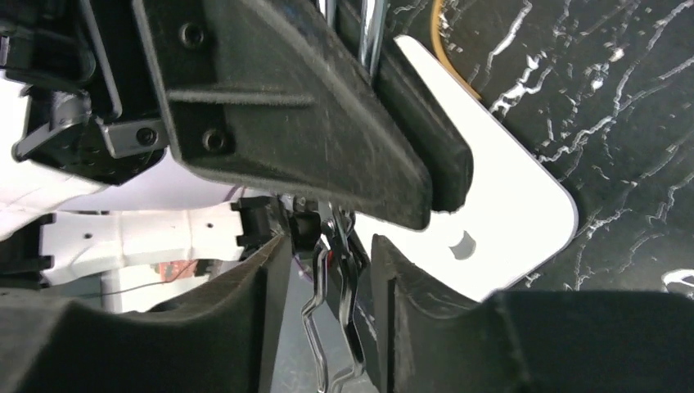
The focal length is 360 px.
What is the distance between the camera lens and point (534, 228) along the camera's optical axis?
29.5 cm

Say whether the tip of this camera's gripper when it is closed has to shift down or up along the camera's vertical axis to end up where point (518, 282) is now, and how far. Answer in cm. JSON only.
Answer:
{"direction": "down", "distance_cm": 5.5}

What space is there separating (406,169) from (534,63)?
302 mm

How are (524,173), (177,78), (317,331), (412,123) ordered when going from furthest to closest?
(317,331) → (524,173) → (177,78) → (412,123)

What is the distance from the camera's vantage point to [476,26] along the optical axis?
1.150 feet

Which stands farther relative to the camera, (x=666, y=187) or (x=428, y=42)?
(x=428, y=42)

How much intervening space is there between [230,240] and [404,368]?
0.40m

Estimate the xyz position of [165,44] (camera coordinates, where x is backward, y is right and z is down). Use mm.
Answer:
(-96, -50, -43)

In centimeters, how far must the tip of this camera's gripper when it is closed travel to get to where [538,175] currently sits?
22.3

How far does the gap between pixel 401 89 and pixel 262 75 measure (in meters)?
0.04

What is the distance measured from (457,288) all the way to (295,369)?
1.273 ft

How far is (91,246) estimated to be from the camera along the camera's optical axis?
367 millimetres

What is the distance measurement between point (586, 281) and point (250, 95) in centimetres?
28.9

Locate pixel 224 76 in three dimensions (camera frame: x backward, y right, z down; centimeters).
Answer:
(-10.5, -3.7, -3.7)

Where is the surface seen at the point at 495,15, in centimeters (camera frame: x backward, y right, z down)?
(-33.4, 14.1, -17.6)

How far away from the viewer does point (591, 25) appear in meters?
0.27

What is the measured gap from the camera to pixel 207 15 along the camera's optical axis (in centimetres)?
9.9

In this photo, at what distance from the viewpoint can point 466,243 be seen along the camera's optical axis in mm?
349

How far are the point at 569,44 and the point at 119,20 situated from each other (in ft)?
1.03

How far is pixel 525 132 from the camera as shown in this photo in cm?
31.0

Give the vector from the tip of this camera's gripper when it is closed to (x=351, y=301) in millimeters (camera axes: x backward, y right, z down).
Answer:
(-328, 13, 119)

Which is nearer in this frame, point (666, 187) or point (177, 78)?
point (177, 78)

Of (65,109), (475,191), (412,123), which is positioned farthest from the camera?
(475,191)

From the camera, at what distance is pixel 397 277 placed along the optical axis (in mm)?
94

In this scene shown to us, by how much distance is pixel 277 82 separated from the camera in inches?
3.48

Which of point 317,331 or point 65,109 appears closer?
point 65,109

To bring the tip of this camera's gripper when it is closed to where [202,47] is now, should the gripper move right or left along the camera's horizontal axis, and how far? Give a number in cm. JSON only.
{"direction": "left", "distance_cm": 3.4}
